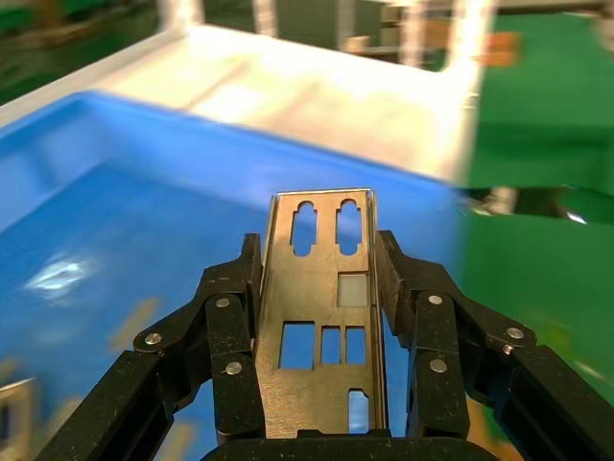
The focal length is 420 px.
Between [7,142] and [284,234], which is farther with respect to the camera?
[7,142]

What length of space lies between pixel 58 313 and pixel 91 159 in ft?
0.576

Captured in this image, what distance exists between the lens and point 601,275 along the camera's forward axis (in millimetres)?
725

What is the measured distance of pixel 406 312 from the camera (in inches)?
4.96

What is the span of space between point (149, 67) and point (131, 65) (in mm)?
22

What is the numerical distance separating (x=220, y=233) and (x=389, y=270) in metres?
0.220

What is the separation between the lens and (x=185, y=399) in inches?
4.33

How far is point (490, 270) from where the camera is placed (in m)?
0.746

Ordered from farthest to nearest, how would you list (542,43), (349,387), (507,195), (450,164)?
(542,43)
(507,195)
(450,164)
(349,387)

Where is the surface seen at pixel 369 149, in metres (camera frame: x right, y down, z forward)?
(0.064, -0.083, 0.432)

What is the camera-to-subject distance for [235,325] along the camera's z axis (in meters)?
0.105

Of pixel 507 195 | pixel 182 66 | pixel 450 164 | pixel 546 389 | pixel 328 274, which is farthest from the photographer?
pixel 507 195

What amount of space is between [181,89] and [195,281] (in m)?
0.292

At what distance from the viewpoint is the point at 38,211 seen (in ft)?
1.108

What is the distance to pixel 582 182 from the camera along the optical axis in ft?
4.366

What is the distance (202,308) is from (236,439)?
0.155 feet

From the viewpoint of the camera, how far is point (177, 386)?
0.348 feet

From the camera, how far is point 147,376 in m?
0.090

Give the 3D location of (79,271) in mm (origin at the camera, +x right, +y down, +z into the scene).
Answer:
(-165, 30, 294)

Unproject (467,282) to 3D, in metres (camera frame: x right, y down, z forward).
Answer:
(0.274, 0.090, 0.724)

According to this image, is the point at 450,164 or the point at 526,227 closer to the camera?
the point at 450,164

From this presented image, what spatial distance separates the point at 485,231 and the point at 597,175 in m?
0.747
